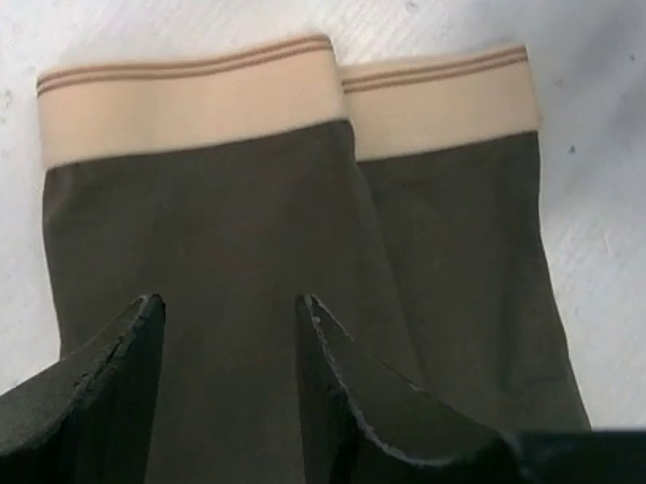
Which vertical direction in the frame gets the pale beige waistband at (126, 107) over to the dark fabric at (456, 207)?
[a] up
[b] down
b
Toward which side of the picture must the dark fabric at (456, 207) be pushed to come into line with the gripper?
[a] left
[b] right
a
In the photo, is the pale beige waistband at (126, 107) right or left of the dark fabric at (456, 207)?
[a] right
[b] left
b
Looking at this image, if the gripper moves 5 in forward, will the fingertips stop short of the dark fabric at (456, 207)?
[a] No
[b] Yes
a
